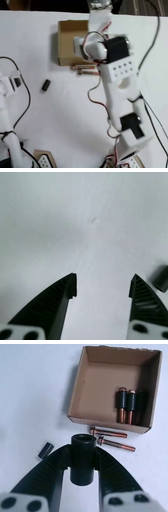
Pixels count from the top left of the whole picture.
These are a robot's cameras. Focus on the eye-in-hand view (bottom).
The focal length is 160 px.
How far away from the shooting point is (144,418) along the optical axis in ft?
0.974

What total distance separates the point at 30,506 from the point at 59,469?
0.034 metres

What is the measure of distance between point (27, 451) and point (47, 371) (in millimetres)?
189

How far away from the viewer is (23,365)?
0.384 metres

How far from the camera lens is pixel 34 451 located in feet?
1.129

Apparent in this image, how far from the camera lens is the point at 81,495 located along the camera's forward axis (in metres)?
0.312

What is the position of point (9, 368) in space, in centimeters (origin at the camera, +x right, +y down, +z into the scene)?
(-18.3, -14.6, 38.9)

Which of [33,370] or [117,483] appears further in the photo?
[33,370]

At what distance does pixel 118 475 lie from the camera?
98mm

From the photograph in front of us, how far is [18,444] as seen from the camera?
353 mm

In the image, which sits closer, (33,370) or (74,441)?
(74,441)

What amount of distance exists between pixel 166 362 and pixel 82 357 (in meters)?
0.173

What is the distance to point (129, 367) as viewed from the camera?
0.331 meters

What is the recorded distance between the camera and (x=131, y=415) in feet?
1.015

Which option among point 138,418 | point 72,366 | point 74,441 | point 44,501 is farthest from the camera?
point 72,366

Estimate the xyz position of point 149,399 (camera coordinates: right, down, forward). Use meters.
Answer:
(0.121, -0.053, 0.290)

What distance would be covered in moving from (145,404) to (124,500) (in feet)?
0.865
